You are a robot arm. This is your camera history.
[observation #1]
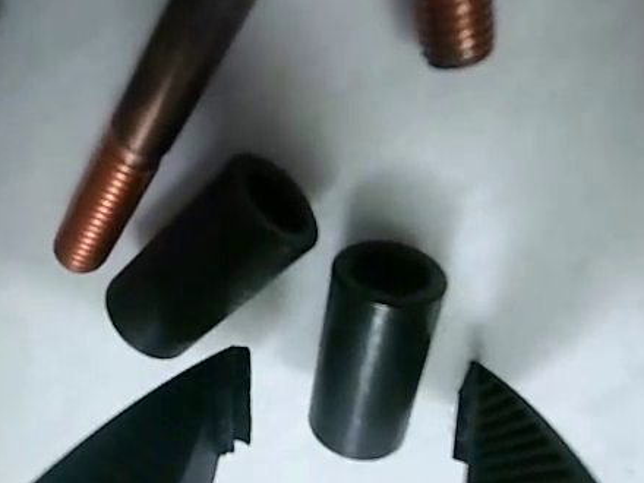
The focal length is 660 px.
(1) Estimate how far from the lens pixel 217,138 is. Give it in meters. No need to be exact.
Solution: Approx. 0.10 m
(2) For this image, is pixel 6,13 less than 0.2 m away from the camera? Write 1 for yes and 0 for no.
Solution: 1
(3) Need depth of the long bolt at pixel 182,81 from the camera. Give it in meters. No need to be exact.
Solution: Approx. 0.09 m
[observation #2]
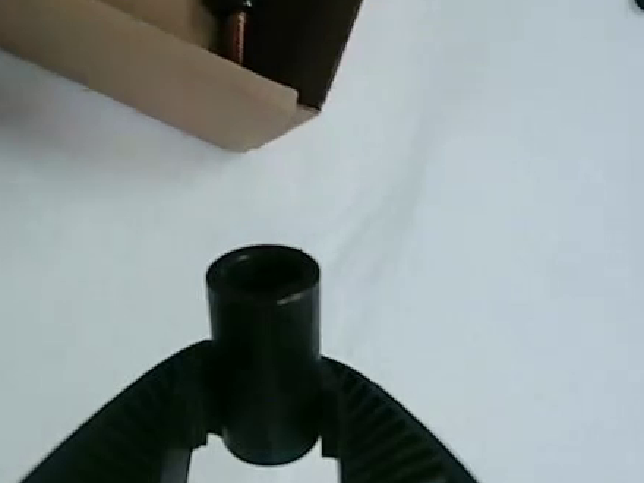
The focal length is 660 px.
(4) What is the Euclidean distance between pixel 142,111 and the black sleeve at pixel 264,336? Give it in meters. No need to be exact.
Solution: Approx. 0.15 m
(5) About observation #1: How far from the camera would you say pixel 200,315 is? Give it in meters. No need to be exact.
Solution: Approx. 0.10 m
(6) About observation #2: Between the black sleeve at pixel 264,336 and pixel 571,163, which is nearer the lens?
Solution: The black sleeve at pixel 264,336
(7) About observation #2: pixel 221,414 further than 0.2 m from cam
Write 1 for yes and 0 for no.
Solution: 0
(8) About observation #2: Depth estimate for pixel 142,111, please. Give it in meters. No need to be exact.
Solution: Approx. 0.24 m
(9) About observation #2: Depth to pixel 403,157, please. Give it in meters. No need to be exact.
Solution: Approx. 0.28 m
